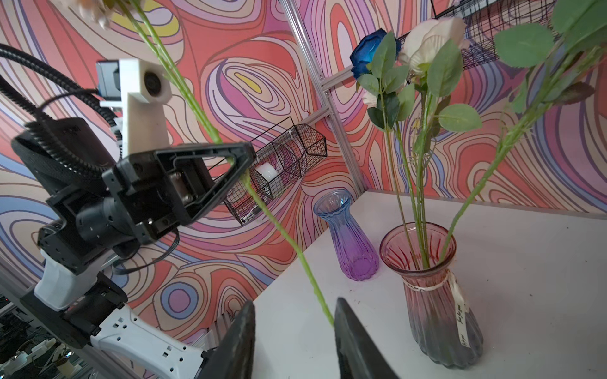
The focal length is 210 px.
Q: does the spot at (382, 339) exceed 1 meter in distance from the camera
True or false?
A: False
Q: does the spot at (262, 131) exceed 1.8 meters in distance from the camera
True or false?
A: False
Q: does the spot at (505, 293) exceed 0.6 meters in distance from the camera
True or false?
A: False
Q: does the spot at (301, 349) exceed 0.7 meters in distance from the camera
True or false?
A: False
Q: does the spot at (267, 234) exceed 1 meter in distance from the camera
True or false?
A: False
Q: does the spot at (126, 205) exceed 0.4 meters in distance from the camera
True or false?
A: False
